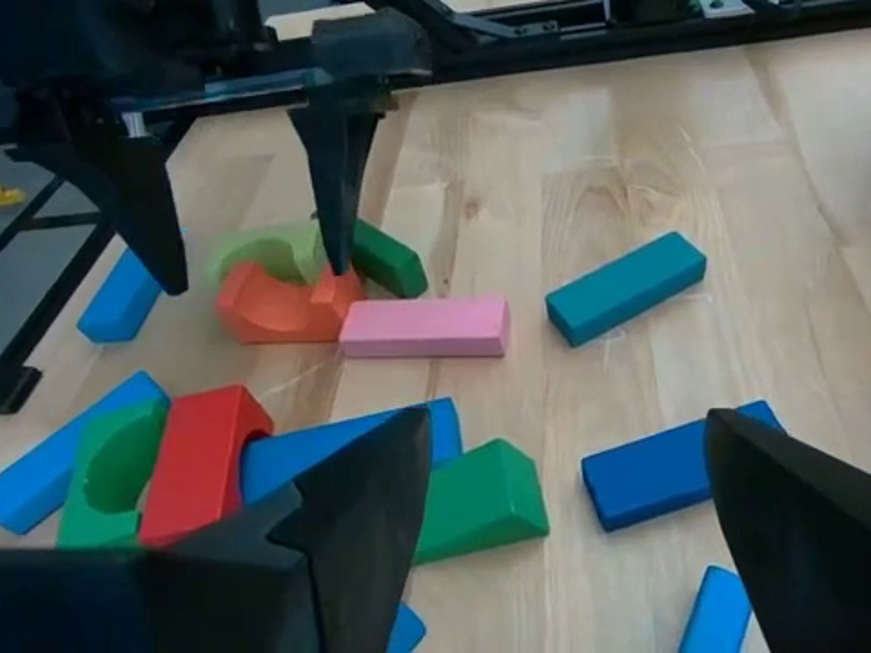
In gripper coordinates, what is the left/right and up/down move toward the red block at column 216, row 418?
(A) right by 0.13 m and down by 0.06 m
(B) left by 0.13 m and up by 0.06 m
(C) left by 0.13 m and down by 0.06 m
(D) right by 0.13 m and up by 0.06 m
C

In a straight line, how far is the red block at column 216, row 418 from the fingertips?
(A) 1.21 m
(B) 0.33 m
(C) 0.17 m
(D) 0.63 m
C

